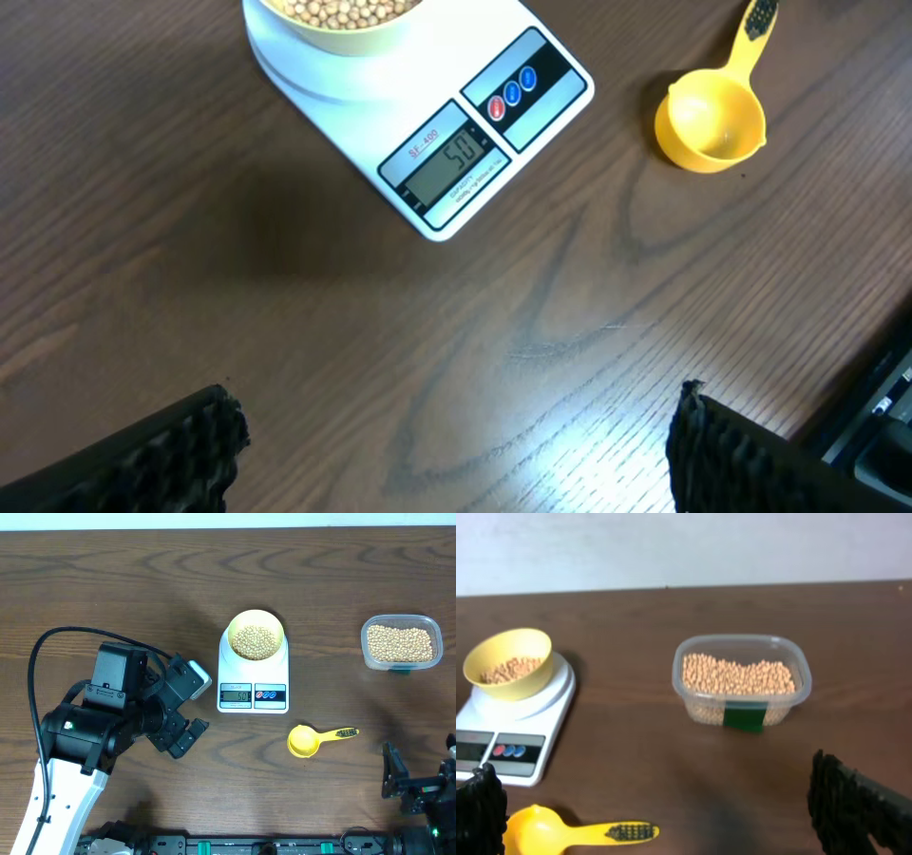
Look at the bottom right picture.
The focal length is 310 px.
How far left/right must the TCP travel to sit in line with the scoop @ [546, 831]? left by 10 cm
How far left/right must the TCP travel to sit in line with the bowl @ [476, 660]? left by 24 cm
Which one, up or down in the camera frame, makes the tool point straight at the scoop @ [546, 831]? down
Teleop check — nudging the hand 6.3 cm forward, would it still be short of the scoop @ [546, 831]? Return a boolean. true
